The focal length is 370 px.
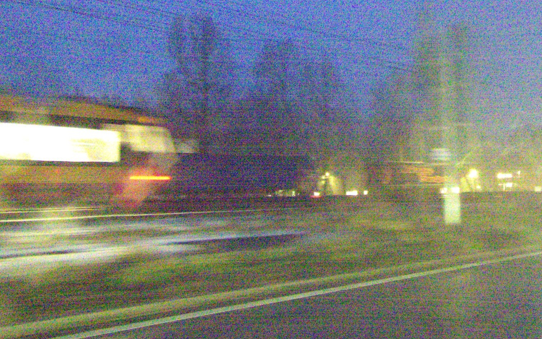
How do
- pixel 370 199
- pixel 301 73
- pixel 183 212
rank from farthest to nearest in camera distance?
pixel 370 199
pixel 183 212
pixel 301 73

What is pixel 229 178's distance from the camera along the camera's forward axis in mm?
30672

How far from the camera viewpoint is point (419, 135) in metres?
10.2

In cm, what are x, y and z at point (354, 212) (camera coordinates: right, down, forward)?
(253, 123, 1087)

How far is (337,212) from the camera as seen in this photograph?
34.5ft

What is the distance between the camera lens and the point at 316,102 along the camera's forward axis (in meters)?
47.7

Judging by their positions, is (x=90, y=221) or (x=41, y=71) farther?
(x=41, y=71)

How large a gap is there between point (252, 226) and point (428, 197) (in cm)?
632

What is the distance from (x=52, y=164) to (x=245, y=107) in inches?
1260

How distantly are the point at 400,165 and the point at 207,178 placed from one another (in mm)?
21800

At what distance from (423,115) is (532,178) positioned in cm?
1233

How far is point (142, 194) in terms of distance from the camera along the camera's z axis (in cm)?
1340

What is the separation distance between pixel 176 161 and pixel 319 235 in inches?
313

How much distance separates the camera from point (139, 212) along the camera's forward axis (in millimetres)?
9197

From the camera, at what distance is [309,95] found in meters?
44.2

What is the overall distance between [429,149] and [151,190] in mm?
9593

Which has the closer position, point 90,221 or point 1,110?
point 90,221

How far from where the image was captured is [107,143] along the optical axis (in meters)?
12.9

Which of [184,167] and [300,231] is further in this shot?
[184,167]

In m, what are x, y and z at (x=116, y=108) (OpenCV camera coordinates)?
(-5.30, -2.04, 13.13)

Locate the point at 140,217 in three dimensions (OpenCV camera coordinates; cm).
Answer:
(-287, 102, 835)

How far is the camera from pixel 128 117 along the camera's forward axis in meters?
13.3

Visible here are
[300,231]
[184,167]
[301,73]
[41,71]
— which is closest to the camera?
[301,73]
